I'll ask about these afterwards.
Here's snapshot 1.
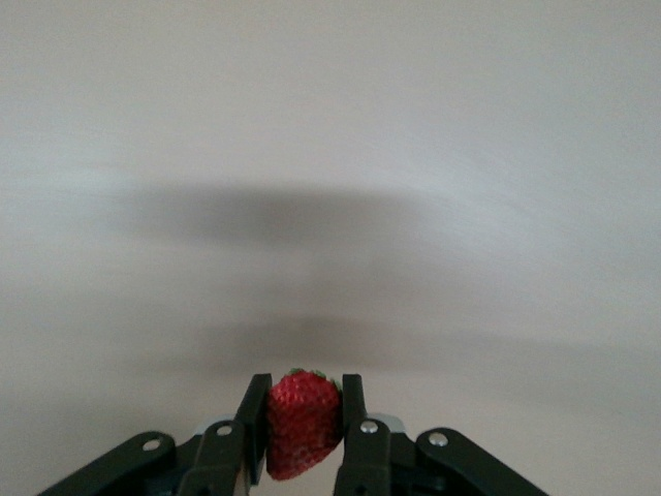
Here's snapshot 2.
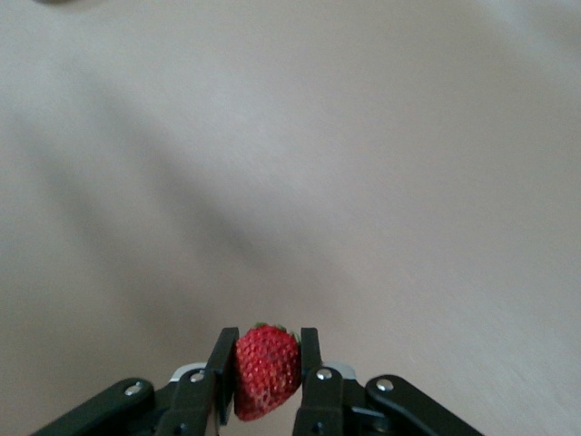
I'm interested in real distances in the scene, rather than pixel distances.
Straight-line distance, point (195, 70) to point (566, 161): 36 centimeters.
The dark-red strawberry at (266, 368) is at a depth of 14 centimeters.
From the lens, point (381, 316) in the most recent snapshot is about 29 centimeters away.
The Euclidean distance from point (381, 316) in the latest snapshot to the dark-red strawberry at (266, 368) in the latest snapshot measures 18 centimeters.
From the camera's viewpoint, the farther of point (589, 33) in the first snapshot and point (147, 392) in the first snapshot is point (147, 392) in the first snapshot.
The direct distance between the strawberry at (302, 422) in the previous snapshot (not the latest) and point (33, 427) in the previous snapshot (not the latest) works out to 24 centimeters.
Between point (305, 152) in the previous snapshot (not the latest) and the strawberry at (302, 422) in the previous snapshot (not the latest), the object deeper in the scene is point (305, 152) in the previous snapshot (not the latest).
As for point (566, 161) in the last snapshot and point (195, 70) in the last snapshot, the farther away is point (195, 70) in the last snapshot.
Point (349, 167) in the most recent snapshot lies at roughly 32 centimeters from the camera.
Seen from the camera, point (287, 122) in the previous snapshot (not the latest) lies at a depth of 23 centimeters.
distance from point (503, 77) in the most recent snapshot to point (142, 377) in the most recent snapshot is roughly 42 centimeters
